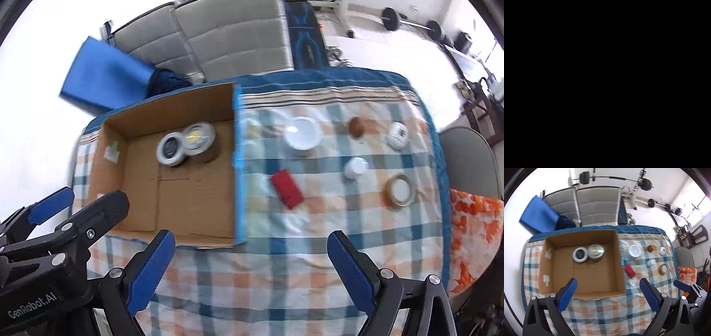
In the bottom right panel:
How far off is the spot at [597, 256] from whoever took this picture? Measured from the camera, the spot at [597, 256] is 33.4 cm away.
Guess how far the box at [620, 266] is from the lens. Measured from the camera, the box at [620, 266] is 29.3 cm away.
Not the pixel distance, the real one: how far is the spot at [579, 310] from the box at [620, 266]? Straight-line distance, the spot at [579, 310] to the box at [620, 266]: 28.7 cm.
